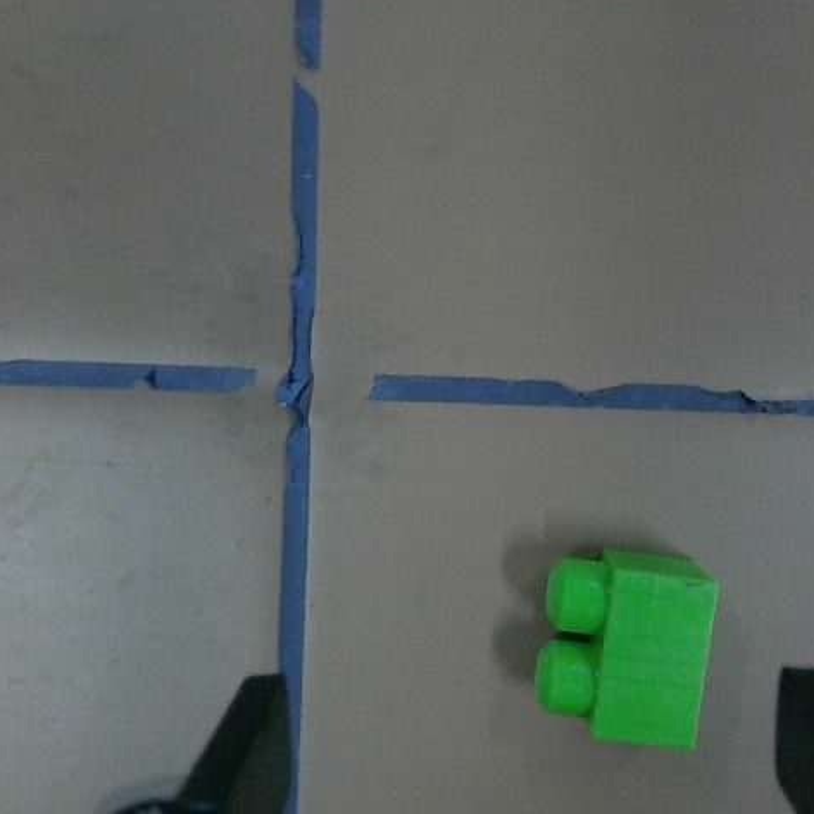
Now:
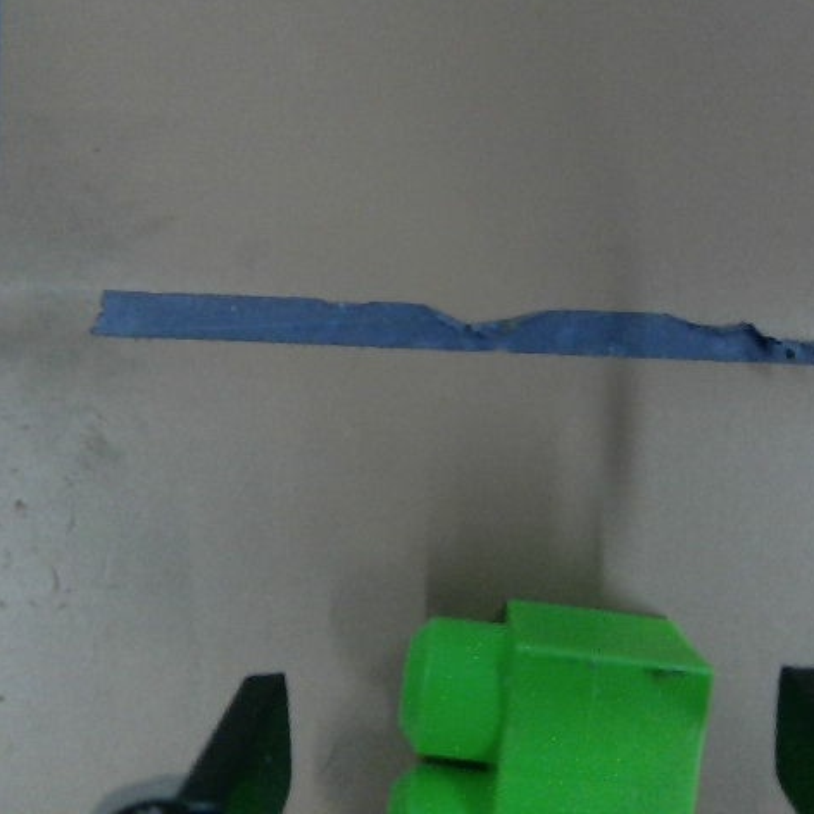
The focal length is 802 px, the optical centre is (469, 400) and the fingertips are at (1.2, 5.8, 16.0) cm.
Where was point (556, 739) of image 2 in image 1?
[635, 620]
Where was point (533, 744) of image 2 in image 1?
[624, 622]
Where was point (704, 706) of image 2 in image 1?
[713, 601]
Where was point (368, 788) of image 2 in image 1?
[521, 656]
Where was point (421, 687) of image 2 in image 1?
[563, 592]
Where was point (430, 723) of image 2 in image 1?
[567, 612]
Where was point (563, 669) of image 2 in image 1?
[639, 582]
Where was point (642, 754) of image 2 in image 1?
[680, 626]
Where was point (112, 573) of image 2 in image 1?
[377, 534]
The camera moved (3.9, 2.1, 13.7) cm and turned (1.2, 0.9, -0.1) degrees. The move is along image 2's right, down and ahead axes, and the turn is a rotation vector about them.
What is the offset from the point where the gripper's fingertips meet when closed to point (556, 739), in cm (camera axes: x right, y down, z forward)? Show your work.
Match in image 1: (635, 620)
Lens distortion: small
With the camera's turn undone = (635, 620) rotated by (-1.2, -0.9, 0.1) degrees = (622, 638)
Disparity in y = 638 - 739 = -101 px
Pixels from centre = 638 - 400 = 238 px
Depth = (focal length * move down - pixels from centre * move ahead) / disparity = (802 * 2.1 - 238 * 13.7) / (-101) = (1684.2 - 3260.6) / (-101) = -1576.4 / (-101) = 15.6 cm
Right of the camera = (x - centre x) * depth / focal length = (556 - 469) * 15.6 / 802 = 1.7 cm
Down from the camera = (y - centre y) * depth / focal length = (739 - 400) * 15.6 / 802 = 6.6 cm
From the fingertips = (right, down, depth) - fingertips = (1.7, 6.6, 15.6) - (1.2, 5.8, 16.0) = (0.5, 0.8, -0.4) cm
Would closing now pinch that exact spot? yes
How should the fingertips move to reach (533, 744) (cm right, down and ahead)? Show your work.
Match in image 1: (624, 622)
Lens distortion: small
With the camera's turn undone = (624, 622) rotated by (-1.2, -0.9, 0.1) degrees = (611, 640)
Disparity in y = 640 - 744 = -104 px
Pixels from centre = 640 - 400 = 240 px
Depth = (focal length * move down - pixels from centre * move ahead) / disparity = (802 * 2.1 - 240 * 13.7) / (-104) = (1684.2 - 3288) / (-104) = -1603.8 / (-104) = 15.4 cm
Right of the camera = (x - centre x) * depth / focal length = (533 - 469) * 15.4 / 802 = 1.2 cm
Down from the camera = (y - centre y) * depth / focal length = (744 - 400) * 15.4 / 802 = 6.6 cm
From the fingertips = (right, down, depth) - fingertips = (1.2, 6.6, 15.4) - (1.2, 5.8, 16.0) = (0.0, 0.8, -0.6) cm
Would closing now pinch that exact spot? yes
